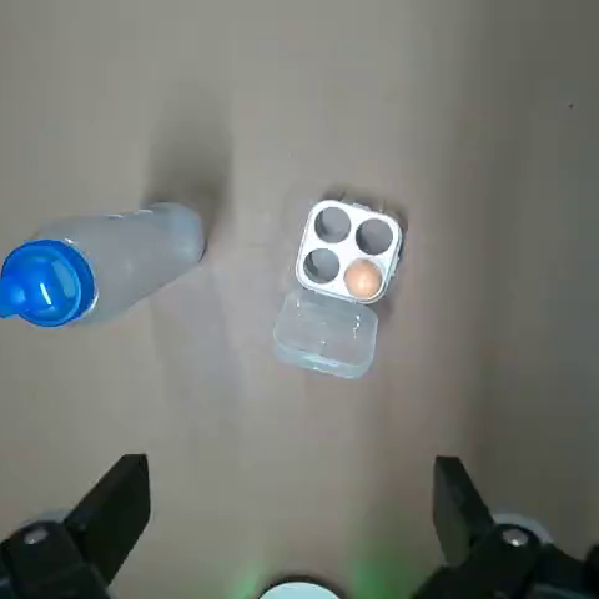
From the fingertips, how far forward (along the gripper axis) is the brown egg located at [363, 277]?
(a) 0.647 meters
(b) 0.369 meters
b
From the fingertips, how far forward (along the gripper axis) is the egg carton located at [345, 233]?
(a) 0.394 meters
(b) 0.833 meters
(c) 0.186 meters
a
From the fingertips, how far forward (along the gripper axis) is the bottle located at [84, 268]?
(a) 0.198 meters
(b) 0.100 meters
a
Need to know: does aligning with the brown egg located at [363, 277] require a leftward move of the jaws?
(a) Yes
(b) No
b
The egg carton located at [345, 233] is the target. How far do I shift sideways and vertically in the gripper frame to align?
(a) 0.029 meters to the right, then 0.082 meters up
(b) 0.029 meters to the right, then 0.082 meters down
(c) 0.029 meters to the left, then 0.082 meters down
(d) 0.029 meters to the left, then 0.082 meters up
a
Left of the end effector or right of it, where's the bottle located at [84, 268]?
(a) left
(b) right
a
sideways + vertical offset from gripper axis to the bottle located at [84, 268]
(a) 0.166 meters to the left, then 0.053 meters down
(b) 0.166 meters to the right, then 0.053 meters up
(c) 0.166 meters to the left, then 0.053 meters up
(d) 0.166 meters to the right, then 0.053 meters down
c
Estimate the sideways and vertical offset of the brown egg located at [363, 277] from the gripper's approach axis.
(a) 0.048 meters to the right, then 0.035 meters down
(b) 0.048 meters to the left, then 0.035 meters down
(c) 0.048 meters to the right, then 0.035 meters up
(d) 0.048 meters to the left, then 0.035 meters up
c
